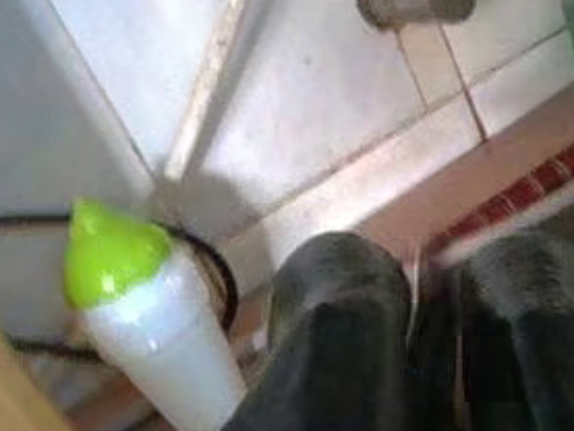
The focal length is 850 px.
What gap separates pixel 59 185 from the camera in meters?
0.426

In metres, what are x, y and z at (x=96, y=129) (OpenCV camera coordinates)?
(-0.094, -0.043, 0.429)

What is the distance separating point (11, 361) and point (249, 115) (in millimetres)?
191

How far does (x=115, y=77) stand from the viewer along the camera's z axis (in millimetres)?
429

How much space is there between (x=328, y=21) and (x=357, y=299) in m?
0.402

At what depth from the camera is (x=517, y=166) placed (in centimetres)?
46.9

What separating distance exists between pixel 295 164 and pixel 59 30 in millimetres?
141

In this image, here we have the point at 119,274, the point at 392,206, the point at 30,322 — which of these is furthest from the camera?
the point at 392,206

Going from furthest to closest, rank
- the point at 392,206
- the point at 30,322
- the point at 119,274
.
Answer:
the point at 392,206 → the point at 30,322 → the point at 119,274

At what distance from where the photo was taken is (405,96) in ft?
1.608

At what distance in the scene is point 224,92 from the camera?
1.473 feet

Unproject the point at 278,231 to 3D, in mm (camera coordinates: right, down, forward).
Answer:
(-4, 9, 473)

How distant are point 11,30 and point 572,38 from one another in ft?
1.055

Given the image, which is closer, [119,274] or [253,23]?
[119,274]

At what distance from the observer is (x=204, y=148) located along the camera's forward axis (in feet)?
1.475

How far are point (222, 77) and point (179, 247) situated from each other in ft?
0.400

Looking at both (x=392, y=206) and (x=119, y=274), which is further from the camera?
(x=392, y=206)

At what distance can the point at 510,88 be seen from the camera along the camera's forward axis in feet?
1.693

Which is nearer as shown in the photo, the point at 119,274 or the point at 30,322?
the point at 119,274

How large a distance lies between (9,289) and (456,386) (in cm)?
36.5

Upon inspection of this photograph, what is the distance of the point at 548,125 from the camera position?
19.58 inches

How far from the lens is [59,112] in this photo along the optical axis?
421 millimetres

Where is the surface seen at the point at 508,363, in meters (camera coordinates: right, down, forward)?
(0.020, 0.013, 0.073)
